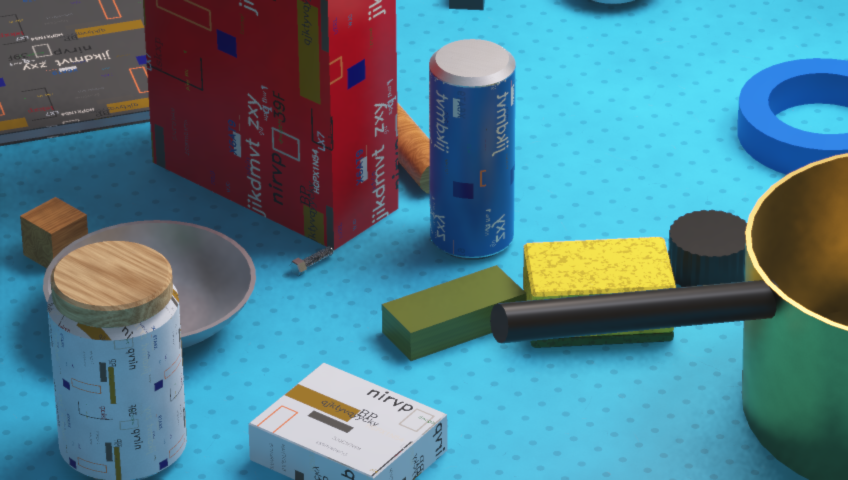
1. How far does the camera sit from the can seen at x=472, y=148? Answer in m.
Estimated at 2.11m.
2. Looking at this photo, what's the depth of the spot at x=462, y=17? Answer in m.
2.41m or so.
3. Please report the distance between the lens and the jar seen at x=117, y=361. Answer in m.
I'd say 1.92m.
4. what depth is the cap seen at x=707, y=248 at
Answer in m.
Somewhere near 2.12m.
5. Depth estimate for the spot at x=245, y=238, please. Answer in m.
Roughly 2.18m.
